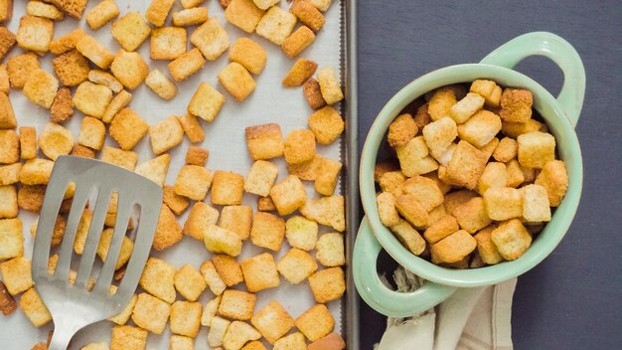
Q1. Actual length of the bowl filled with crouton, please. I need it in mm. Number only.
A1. 201

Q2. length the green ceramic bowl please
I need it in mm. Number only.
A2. 201

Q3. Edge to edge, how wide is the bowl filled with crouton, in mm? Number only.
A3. 136

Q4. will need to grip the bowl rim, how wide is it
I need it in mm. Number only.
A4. 137

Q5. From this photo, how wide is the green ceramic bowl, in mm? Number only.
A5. 135

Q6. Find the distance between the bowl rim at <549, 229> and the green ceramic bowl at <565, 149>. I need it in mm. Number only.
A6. 49

